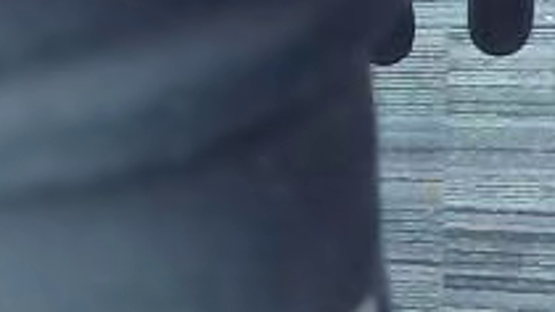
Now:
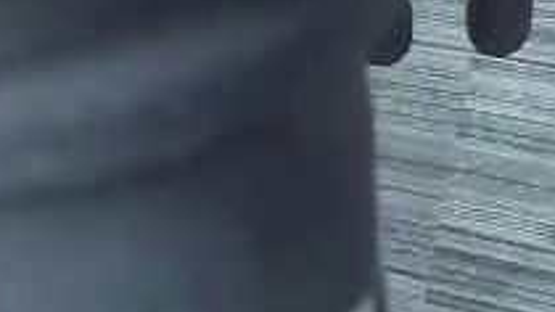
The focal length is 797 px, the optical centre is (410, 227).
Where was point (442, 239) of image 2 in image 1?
[451, 221]
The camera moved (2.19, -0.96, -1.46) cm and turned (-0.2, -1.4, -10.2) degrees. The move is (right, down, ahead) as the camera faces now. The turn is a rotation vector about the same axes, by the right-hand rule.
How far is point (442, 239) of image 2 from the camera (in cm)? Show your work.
Same point in image 1: (451, 221)
Lens distortion: small
With the camera's turn undone = (451, 221) rotated by (0.2, 1.4, 10.2) degrees = (471, 227)
Disparity in x = 471 − 442 = 29 px
Pixels from centre = 471 − 410 = 61 px
Depth = (focal length × move right − pixels from centre × move ahead) / disparity = (797 × 2.19 − 61 × (-1.46)) / 29 = (1745.43 − (-89.06)) / 29 = 1834.49 / 29 = 63.3 cm
